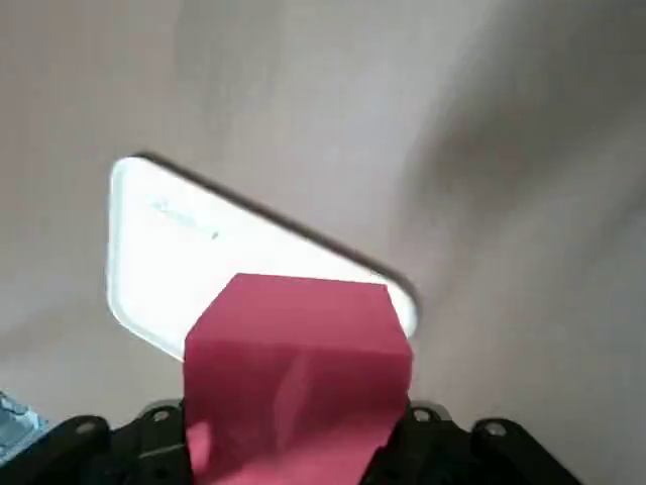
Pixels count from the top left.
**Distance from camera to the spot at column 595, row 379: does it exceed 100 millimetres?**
Yes

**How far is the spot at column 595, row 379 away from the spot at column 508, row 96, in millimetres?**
Roughly 211 millimetres

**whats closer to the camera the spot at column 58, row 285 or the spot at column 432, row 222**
The spot at column 432, row 222

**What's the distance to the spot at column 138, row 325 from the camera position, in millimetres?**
Roughly 440 millimetres

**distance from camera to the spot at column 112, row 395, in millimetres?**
Roughly 533 millimetres

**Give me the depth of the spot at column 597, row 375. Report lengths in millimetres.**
Roughly 279 millimetres

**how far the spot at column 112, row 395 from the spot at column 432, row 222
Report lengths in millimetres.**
Roughly 500 millimetres

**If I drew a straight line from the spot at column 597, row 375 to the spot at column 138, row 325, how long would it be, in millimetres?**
Roughly 437 millimetres

